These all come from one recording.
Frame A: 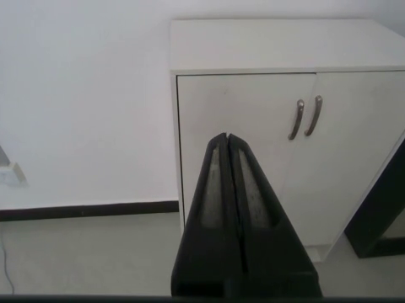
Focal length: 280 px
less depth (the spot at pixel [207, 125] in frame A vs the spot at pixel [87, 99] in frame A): spot at pixel [207, 125] in frame A
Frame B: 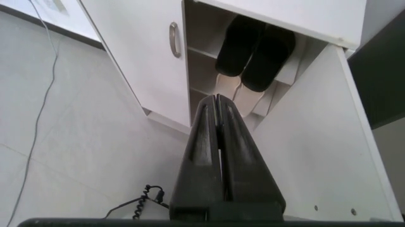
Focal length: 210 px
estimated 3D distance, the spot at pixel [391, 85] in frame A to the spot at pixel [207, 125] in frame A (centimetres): 33.6
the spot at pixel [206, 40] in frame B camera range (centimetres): 60.9
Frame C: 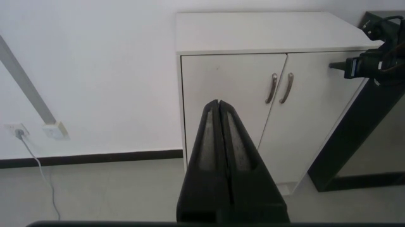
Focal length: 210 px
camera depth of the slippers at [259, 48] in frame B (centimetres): 55.3
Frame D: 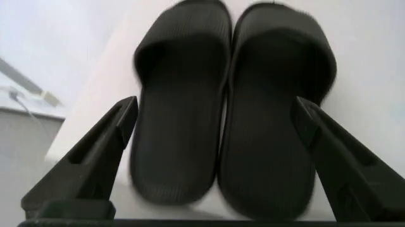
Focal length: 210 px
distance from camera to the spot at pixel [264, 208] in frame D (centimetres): 16.6
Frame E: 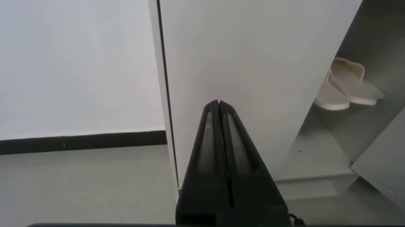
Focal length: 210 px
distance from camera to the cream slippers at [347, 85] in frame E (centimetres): 45.2
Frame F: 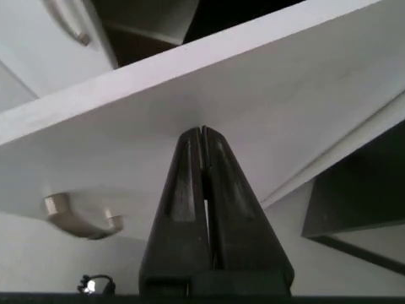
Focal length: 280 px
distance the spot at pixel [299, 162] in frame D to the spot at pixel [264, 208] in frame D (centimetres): 5.0
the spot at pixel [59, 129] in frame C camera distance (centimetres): 85.9
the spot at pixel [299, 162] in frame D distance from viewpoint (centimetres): 18.0
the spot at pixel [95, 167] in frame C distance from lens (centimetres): 104.0
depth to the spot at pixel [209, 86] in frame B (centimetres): 74.7
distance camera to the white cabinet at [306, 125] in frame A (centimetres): 52.8
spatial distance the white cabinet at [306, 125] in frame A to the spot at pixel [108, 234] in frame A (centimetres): 81.6
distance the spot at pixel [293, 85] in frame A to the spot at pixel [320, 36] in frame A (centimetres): 18.3
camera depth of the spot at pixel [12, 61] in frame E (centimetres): 50.8
